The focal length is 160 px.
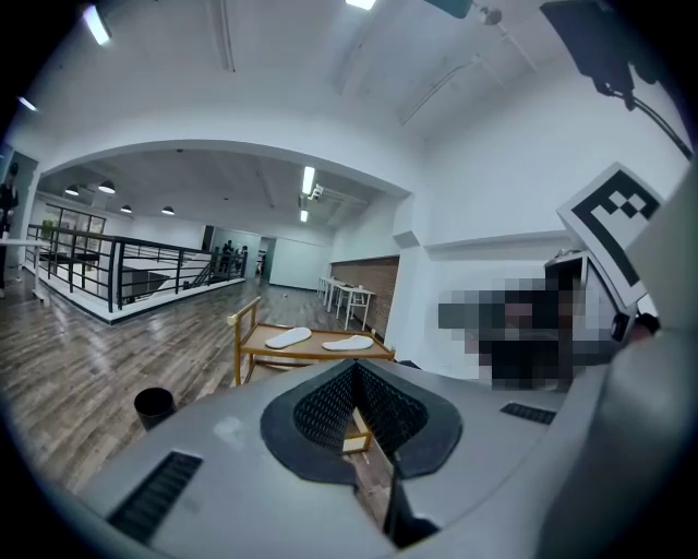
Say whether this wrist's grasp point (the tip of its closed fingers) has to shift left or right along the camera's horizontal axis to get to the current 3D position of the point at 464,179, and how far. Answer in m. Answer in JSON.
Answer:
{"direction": "right", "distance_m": 1.114}

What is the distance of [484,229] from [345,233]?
14.531 ft

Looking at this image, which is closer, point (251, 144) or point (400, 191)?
point (251, 144)

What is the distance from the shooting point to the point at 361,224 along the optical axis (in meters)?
3.973

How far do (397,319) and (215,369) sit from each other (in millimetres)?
2003

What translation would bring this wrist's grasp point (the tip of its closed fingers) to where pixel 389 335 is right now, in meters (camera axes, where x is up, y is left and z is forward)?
(-0.687, -0.477, 1.976)

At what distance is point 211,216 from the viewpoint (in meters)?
4.538

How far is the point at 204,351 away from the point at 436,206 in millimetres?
2949

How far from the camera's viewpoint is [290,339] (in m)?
0.692

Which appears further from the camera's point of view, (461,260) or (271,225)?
(271,225)

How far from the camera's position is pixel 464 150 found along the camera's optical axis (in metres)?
1.311

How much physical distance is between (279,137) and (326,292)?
4037 millimetres

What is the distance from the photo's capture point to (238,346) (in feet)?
1.666

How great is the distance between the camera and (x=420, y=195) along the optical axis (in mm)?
1780

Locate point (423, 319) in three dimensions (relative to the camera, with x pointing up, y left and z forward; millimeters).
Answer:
(-478, -845, 1863)

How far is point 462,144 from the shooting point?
51.73 inches

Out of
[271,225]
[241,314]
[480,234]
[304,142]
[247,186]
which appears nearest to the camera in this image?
[241,314]

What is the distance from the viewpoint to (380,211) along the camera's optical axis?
3.125 m

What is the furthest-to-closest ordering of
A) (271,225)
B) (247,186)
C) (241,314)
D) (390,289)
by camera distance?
(271,225)
(247,186)
(390,289)
(241,314)

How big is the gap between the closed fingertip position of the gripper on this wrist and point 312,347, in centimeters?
63.4

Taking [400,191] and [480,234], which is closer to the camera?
[480,234]

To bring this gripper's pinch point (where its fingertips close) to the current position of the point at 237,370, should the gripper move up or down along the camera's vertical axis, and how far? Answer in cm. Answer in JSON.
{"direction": "down", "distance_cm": 29.9}

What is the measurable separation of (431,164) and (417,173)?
0.790 ft

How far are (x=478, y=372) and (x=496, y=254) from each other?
103.3 centimetres

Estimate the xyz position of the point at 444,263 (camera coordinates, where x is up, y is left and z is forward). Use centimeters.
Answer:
(17.6, -101.7, 170.3)

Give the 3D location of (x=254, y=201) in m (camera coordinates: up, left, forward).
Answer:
(2.780, 3.496, 5.068)

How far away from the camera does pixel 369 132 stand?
1.595m
